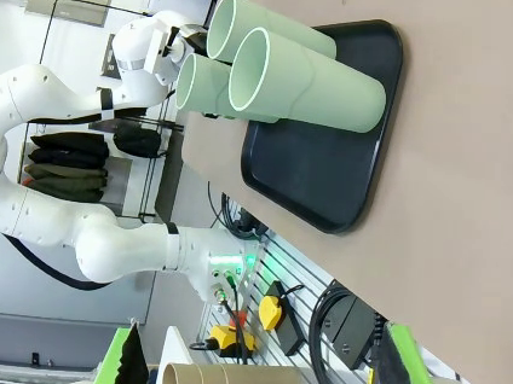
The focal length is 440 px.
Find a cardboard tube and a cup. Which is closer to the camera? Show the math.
Cardboard tube: at (247, 380), depth ~ 73.1 cm
Cup: at (280, 79), depth ~ 39.5 cm
Compare the depths: 39.5 < 73.1
Closer to the camera: cup
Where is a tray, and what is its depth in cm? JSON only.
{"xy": [312, 169], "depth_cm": 58.2}
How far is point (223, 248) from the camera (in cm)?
100.6
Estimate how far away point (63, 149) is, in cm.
375.4
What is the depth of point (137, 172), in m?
4.426
